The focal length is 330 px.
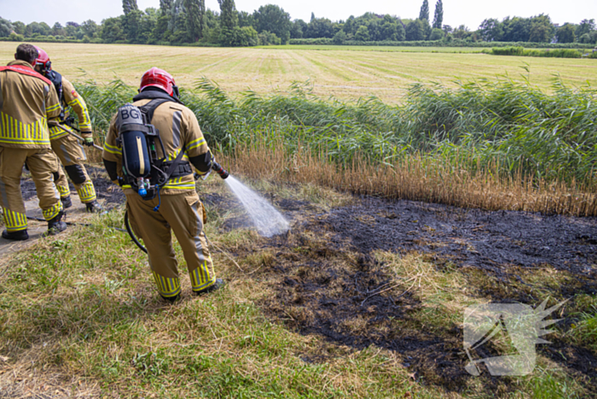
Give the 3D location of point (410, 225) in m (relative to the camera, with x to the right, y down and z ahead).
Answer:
(1.46, 0.34, 4.36)

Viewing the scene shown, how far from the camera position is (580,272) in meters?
3.21

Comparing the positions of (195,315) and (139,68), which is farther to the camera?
(139,68)

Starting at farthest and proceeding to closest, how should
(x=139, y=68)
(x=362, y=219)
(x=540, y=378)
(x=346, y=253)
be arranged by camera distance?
(x=139, y=68)
(x=362, y=219)
(x=346, y=253)
(x=540, y=378)

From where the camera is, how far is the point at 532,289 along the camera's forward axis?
300cm

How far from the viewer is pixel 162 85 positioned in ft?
8.32

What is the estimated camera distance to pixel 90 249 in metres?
3.66

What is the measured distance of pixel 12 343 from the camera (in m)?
2.47

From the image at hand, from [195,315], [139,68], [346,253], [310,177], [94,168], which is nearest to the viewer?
[195,315]

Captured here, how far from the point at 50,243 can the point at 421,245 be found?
4.22 meters

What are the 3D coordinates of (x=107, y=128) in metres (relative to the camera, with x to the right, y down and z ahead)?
(-4.44, -1.64, 7.74)

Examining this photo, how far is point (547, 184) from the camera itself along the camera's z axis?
518cm

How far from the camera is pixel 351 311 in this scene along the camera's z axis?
2.84 metres

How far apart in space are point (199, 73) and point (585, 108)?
2206 cm

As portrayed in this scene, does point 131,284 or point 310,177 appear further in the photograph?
point 310,177

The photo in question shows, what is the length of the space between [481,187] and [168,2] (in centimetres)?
7903

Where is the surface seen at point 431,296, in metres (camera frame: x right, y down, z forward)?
(1.17, 0.85, 2.92)

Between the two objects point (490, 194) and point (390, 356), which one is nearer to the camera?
point (390, 356)

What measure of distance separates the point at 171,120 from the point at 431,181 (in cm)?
414

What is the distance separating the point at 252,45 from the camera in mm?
64250

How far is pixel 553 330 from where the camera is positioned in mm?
2498

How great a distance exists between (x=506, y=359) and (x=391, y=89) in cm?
1709

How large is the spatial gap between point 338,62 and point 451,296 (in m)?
33.3
